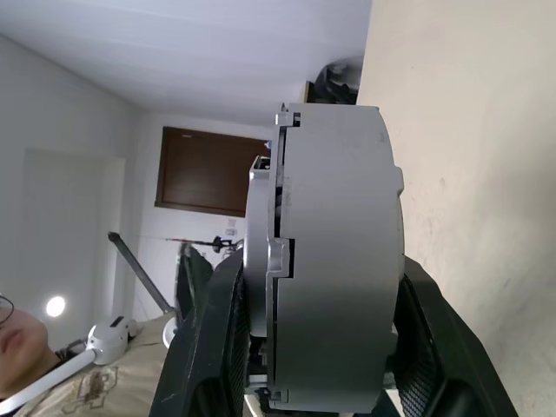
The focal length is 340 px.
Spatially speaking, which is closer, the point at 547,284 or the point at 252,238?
the point at 252,238

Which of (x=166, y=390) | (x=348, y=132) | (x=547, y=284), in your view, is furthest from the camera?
(x=547, y=284)

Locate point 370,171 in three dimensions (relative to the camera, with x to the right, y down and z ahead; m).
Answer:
(0.020, -0.007, 0.072)

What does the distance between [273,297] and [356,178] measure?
0.098 ft

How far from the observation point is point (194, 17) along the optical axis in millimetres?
1065

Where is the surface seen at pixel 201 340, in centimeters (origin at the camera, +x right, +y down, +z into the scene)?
(-1.3, 2.5, 6.3)

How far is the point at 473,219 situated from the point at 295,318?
173 mm

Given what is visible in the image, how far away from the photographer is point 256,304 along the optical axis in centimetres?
7.8

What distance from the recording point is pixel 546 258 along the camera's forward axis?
14.1 cm

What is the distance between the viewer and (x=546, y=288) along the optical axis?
0.452 ft

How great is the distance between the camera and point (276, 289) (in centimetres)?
6.8

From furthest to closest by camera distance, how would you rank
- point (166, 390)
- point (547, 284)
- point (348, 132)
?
point (547, 284), point (348, 132), point (166, 390)

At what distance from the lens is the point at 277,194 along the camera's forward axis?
0.07 meters

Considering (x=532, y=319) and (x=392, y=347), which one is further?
(x=532, y=319)

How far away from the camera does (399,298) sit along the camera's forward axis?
0.08m

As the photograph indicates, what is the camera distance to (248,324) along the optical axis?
80mm

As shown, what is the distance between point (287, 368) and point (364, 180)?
4.3 centimetres

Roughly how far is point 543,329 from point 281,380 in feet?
0.40

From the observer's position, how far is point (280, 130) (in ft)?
0.27

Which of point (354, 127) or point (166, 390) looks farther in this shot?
point (354, 127)

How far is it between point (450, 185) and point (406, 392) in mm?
186

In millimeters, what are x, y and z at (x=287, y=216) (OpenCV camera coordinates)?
(3, 2, 68)
